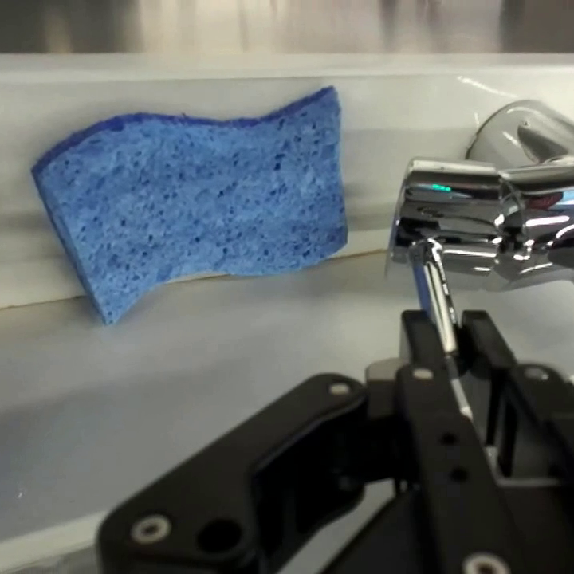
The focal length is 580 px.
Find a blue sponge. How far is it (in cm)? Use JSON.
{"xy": [185, 196], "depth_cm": 21.0}
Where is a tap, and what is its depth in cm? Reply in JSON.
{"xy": [540, 212], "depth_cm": 21.1}
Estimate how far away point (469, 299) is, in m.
0.267
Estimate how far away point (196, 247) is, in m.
0.225
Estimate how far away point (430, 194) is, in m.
0.203
